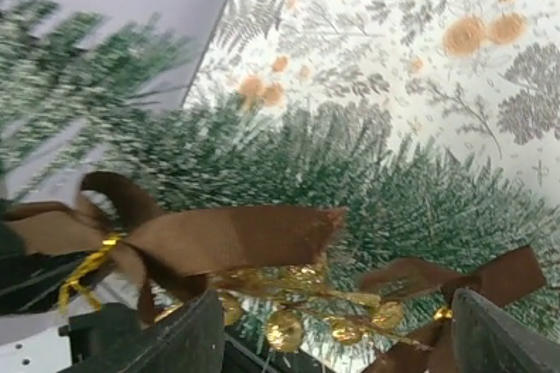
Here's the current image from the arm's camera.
How far should you strafe to line up with the brown ribbon ornament at pixel (506, 279)?
Answer:
Right 78 millimeters
How far forward, along the gripper's axis, is the brown ribbon ornament at pixel (506, 279) from the tips of the jaws?
Answer:
About 66 millimeters
